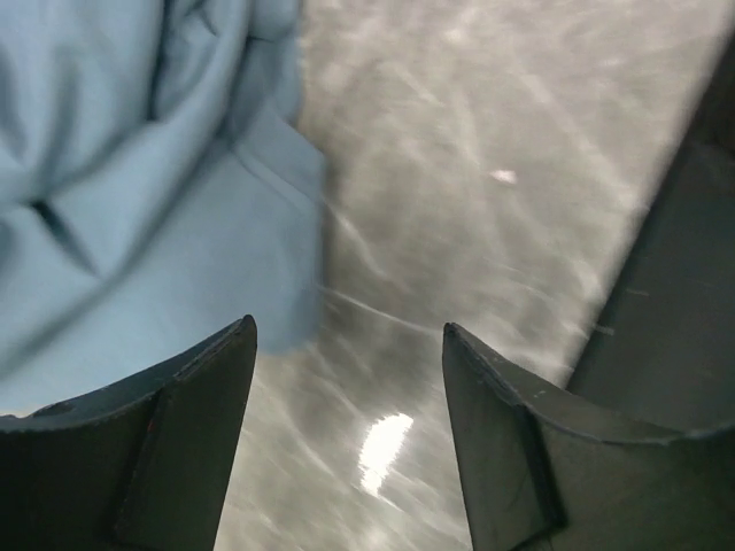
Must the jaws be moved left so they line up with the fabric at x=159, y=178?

yep

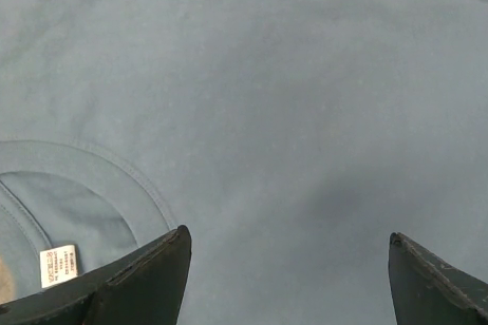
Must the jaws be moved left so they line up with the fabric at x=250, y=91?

yep

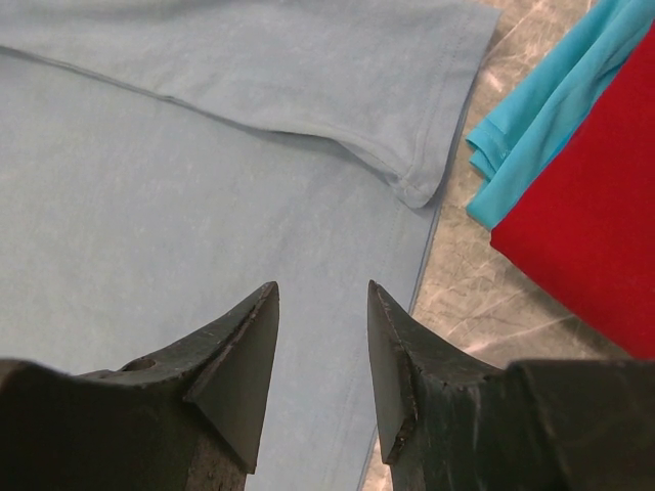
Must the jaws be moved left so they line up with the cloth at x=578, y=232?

nope

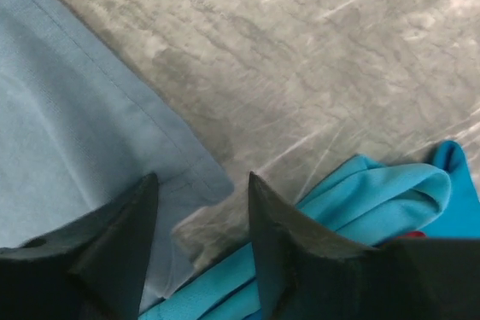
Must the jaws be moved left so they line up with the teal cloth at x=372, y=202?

nope

